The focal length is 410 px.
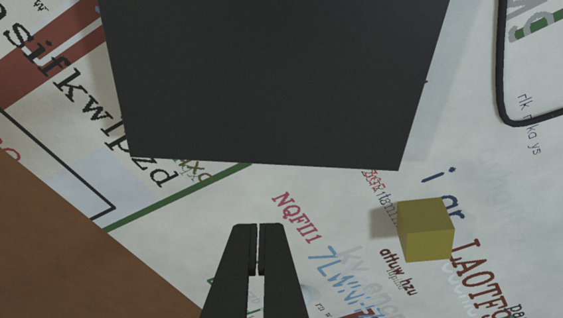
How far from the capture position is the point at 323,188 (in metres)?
0.34

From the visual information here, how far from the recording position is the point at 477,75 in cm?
27.2

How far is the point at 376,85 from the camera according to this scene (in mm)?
239

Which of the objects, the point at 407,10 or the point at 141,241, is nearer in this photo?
the point at 407,10

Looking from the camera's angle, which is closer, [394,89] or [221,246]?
[394,89]

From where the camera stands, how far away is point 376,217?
355 millimetres

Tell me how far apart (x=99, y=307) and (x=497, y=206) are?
1.61 metres

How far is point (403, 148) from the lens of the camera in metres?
0.27

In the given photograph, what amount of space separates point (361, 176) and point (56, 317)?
5.668 ft

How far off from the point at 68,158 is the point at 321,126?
0.20m

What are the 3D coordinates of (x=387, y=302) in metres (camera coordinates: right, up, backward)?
(0.112, -0.151, -0.432)

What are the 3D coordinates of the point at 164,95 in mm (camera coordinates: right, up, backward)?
(-70, 38, -244)

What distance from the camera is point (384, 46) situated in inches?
8.84

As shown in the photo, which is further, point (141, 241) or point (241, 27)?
point (141, 241)

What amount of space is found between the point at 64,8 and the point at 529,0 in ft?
0.91

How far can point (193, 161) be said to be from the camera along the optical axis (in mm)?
319

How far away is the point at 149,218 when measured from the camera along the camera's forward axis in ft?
1.18

